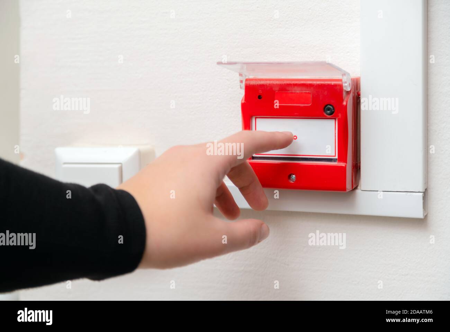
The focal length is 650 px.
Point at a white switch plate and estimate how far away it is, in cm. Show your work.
Pixel: (100, 164)
Edge pixels: (56, 168), (154, 157)
Apparent size = sqrt((154 - 56)**2 + (168 - 157)**2) = 99 px
Physical size ~ 9.0 cm
Depth = focal length * physical size / apparent size = 650 * 9.0 / 99 = 59.1 cm
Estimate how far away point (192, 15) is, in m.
0.578
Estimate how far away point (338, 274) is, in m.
0.548
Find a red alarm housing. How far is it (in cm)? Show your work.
Pixel: (306, 118)
Edge pixels: (268, 63), (341, 190)
Apparent size = sqrt((341 - 268)**2 + (190 - 63)**2) = 146 px
Physical size ~ 11.5 cm
Depth = focal length * physical size / apparent size = 650 * 11.5 / 146 = 51.2 cm
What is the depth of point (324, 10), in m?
0.535
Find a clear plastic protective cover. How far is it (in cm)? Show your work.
Pixel: (288, 70)
Edge pixels: (217, 64), (349, 75)
Apparent size = sqrt((349 - 217)**2 + (75 - 64)**2) = 132 px
Physical size ~ 10.4 cm
Depth = focal length * physical size / apparent size = 650 * 10.4 / 132 = 51.2 cm
